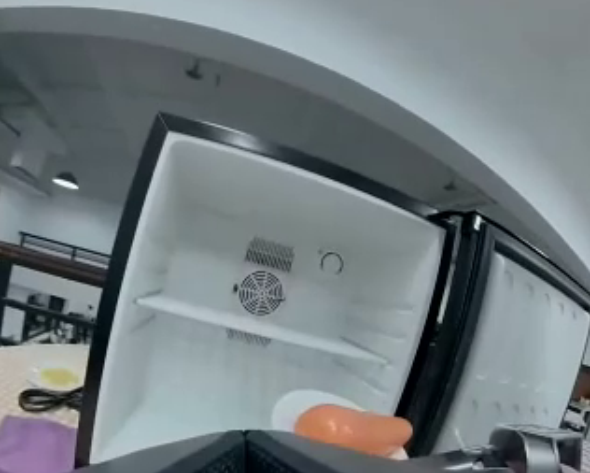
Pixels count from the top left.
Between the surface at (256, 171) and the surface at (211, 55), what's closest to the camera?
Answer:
the surface at (256, 171)
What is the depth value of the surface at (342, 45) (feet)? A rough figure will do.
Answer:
4 feet
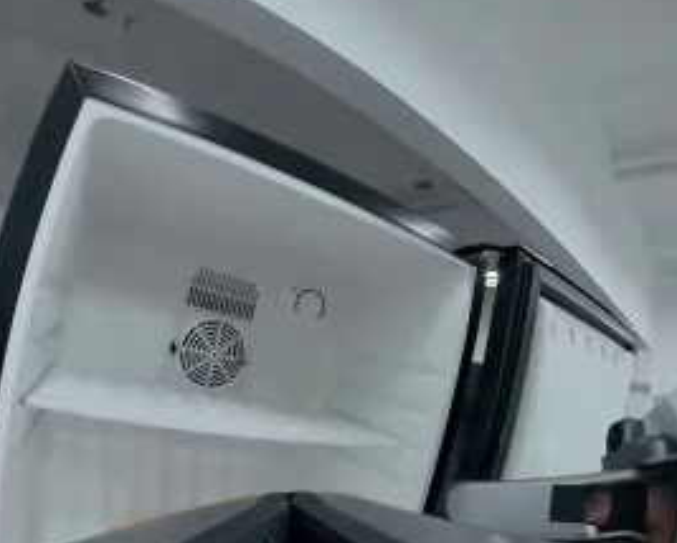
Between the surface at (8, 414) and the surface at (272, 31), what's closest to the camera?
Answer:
the surface at (8, 414)
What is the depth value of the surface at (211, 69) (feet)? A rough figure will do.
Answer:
8 feet
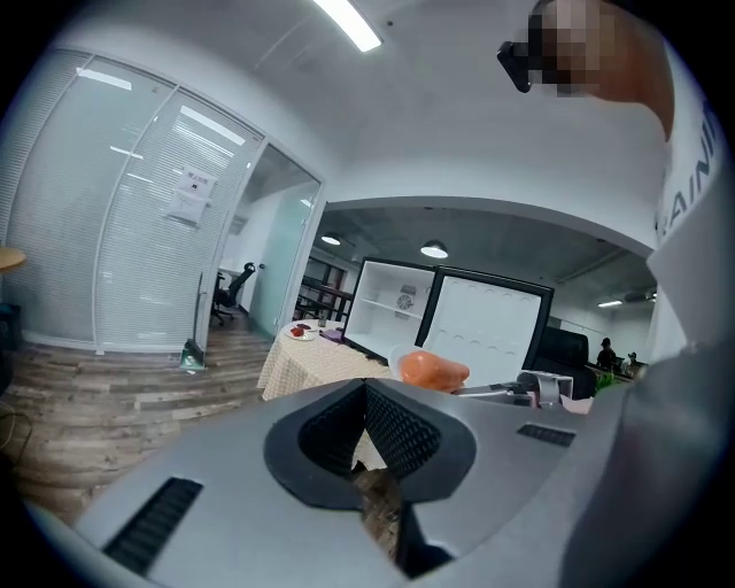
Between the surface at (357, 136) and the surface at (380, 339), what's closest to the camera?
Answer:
the surface at (380, 339)
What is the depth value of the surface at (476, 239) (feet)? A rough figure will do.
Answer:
10 feet
